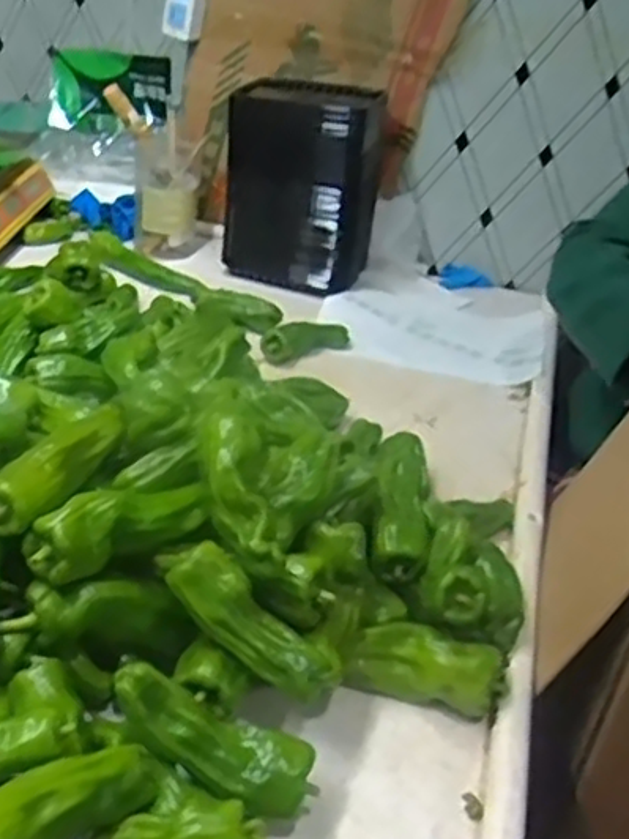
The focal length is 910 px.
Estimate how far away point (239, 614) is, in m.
0.58
